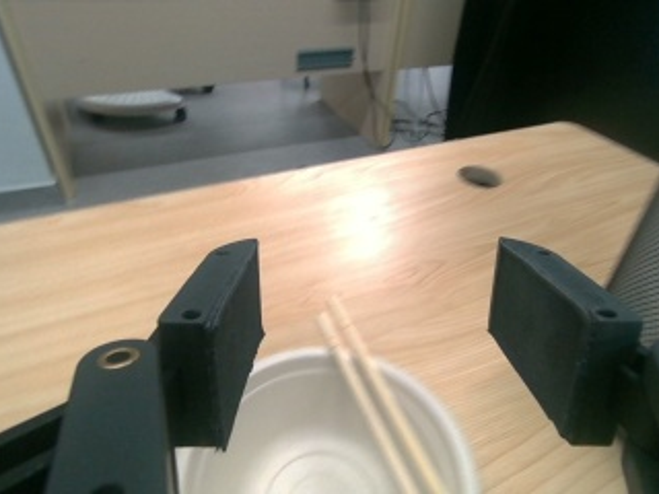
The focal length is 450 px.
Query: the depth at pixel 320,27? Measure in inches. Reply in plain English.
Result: Somewhere near 57.3 in.
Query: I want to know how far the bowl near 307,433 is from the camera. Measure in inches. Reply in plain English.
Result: 9.8 in or so.
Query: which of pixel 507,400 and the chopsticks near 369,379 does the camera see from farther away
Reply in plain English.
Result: Pixel 507,400, I'd say.
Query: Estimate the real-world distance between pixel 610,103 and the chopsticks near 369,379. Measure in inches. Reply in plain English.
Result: Approximately 56.4 in.
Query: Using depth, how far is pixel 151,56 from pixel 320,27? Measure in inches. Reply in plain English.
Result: Approximately 21.2 in.
